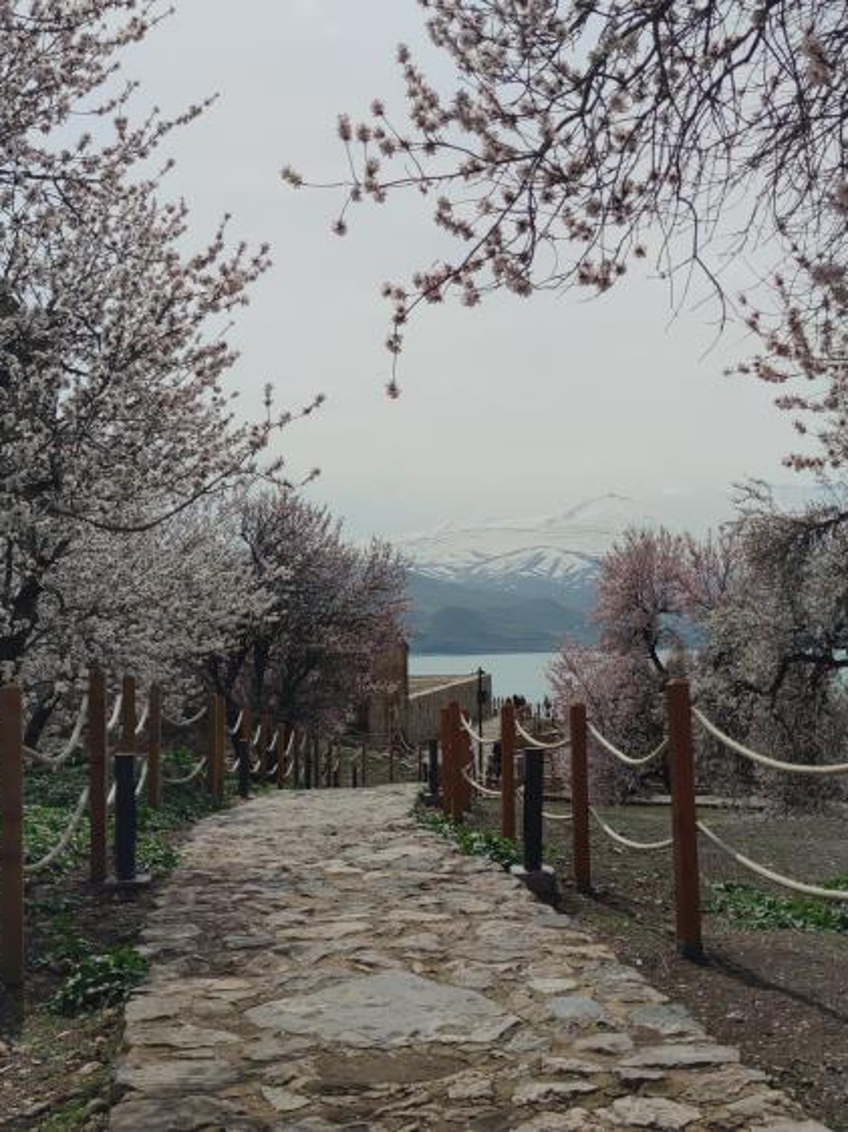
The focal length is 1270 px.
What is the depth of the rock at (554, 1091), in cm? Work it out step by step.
Endpoints: (511, 1097), (598, 1088)
Physical span ≈ 31.8 cm
Span in pixels = √((598 − 511)² + (1097 − 1088)²) = 87 px
Distance from the camera = focal length × physical span / span in pixels = 1270 × 31.8 / 87 = 464.2 cm
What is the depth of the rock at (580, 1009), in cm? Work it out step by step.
Endpoints: (548, 1009), (605, 1009)
Physical span ≈ 25.6 cm
Span in pixels = 605 − 548 = 57 px
Distance from the camera = focal length × physical span / span in pixels = 1270 × 25.6 / 57 = 570.4 cm
